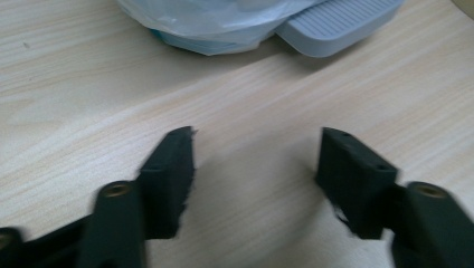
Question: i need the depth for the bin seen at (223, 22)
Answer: 10.1 centimeters

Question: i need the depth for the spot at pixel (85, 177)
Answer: 10.6 centimeters

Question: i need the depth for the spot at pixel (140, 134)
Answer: 11.6 centimeters

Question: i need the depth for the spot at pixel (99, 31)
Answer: 15.0 centimeters

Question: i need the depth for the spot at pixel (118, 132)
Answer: 11.7 centimeters

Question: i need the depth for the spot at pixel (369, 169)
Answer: 6.5 centimeters

